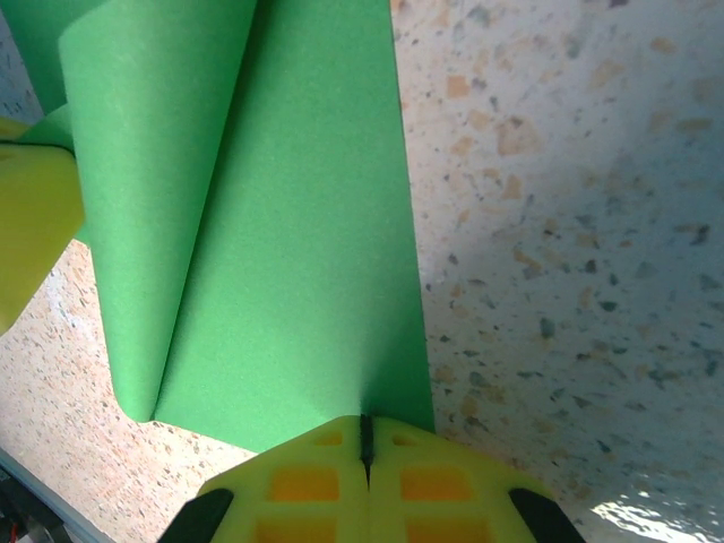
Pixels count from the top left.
(1) Give an estimate of the distance between the spot at pixel <413, 113> and the spot at pixel <327, 453>. [millimeters] Answer in JSON.
Solution: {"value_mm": 55}
(2) Camera-to-spot at pixel <327, 453> range? [millimeters] Answer in JSON.
Solution: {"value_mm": 74}
(3) Find the distance between the spot at pixel <111, 468> and the camera. [millimeters] Answer in JSON.
Solution: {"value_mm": 211}
(4) Which one is closer to the lens, the spot at pixel <467, 312> or the spot at pixel <77, 341>, in this image? Answer in JSON.
Solution: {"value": "spot at pixel <467, 312>"}
(5) From where this photo was taken, how far away is the spot at pixel <225, 131>? [millimeters] Answer in JSON.
Solution: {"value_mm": 77}
(6) distance the spot at pixel <225, 131> and the spot at pixel <111, 468>
[millimeters] Answer in JSON.
Solution: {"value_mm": 203}
(7) I'd like the distance from the camera to the spot at pixel <230, 33>. [millimeters] Answer in JSON.
Solution: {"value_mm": 62}
